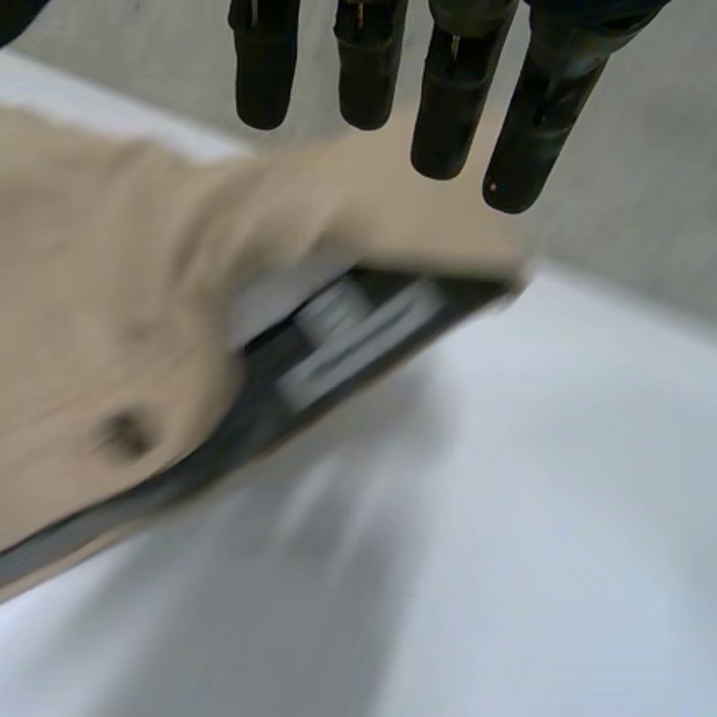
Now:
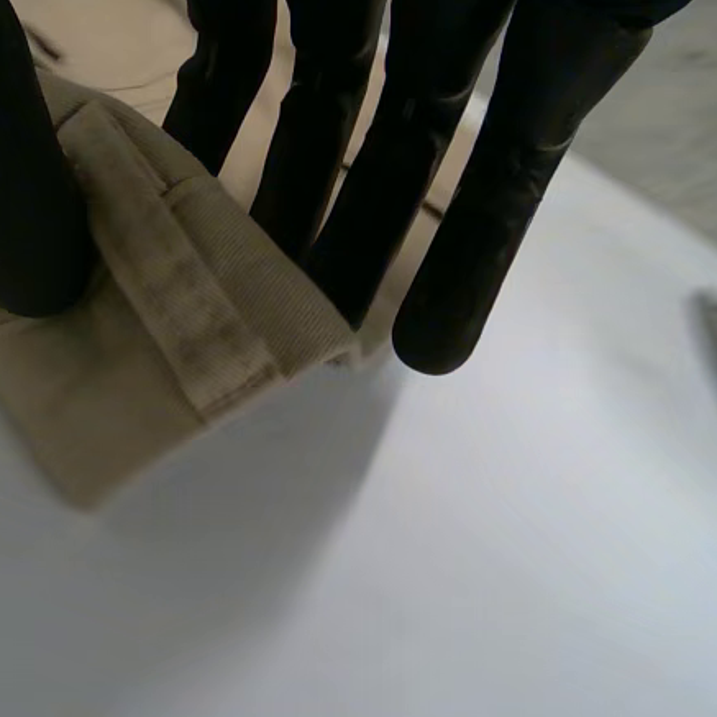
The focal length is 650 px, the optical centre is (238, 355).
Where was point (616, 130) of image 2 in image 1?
[663, 275]
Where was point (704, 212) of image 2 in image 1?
out of view
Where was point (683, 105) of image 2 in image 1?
out of view
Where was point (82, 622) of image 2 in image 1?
out of view
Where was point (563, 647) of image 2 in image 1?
out of view
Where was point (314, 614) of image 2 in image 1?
out of view
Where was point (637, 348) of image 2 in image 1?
[715, 552]
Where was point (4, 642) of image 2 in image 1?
out of view
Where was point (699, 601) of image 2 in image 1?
out of view
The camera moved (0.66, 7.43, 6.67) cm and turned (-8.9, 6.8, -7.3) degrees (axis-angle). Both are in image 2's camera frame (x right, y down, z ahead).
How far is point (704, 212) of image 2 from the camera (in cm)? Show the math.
Match in image 1: out of view, so can't triangulate
Estimated depth ~ 56.3 cm
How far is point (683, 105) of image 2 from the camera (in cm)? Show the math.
Match in image 1: out of view, so can't triangulate
Estimated depth ~ 53.4 cm
